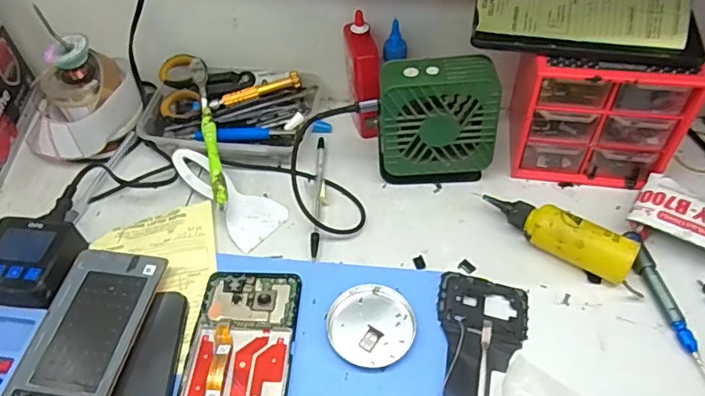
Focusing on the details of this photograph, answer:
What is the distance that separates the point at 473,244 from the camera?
1.501 feet

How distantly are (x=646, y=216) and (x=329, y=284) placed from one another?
10.33 inches

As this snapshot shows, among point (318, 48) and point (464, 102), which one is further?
point (318, 48)

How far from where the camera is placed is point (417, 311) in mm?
406

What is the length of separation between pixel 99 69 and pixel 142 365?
0.296 metres

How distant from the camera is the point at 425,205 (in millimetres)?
490

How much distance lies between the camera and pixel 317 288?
426 mm

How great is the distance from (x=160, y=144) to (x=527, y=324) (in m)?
0.371

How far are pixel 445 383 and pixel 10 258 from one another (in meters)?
0.346

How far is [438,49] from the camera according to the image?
20.05 inches

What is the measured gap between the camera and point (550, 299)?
0.421 meters

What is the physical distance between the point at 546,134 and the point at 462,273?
15.1 centimetres

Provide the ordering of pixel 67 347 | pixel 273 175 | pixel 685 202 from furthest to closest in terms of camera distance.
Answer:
pixel 273 175, pixel 685 202, pixel 67 347

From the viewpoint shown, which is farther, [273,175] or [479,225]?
[273,175]

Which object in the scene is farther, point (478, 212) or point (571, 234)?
point (478, 212)

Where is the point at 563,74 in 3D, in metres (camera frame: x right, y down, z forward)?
(0.161, -0.094, 0.414)

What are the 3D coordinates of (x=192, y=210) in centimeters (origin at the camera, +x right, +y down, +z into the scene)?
(-14.3, 1.1, 48.3)

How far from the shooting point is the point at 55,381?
0.370 meters

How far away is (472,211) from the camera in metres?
0.480

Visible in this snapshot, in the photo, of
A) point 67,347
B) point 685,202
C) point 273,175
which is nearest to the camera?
point 67,347

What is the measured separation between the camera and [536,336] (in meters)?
0.401

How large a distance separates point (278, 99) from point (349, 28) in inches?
4.33

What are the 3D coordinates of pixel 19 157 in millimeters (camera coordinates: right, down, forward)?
(-339, -41, 548)
